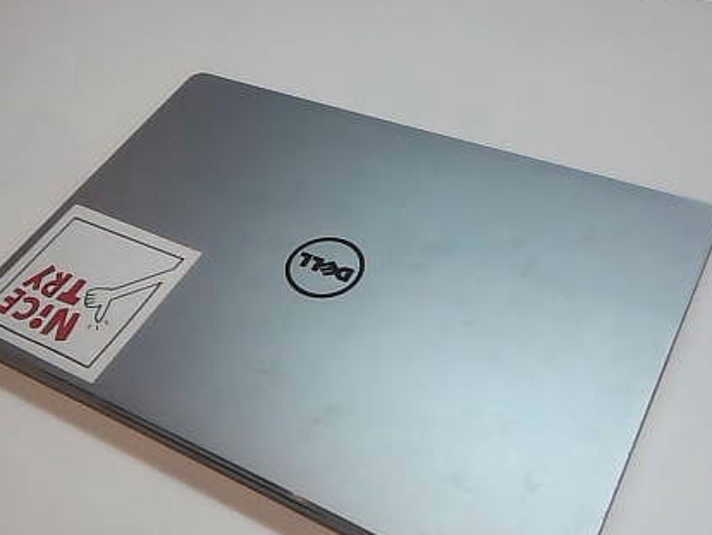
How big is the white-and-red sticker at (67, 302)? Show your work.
Actual span ≈ 8.7 cm
Edge pixels: (28, 349), (132, 228)
Span in pixels = sqrt((132 - 28)^2 + (349 - 228)^2) = 160 px
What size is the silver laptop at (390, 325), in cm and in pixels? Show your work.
Actual span ≈ 32.0 cm
Edge pixels: (71, 197), (640, 425)
Span in pixels = sqrt((640 - 71)^2 + (425 - 197)^2) = 613 px
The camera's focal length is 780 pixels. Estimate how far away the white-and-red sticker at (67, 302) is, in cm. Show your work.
Distance = focal length * actual span / span in pixels = 780 * 8.7 / 160 = 42.4 cm
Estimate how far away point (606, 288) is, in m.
0.365
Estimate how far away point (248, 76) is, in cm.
53.6
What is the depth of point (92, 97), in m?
0.545
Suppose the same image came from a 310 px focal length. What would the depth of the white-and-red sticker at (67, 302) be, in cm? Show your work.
Distance = focal length * actual span / span in pixels = 310 * 8.7 / 160 = 16.9 cm
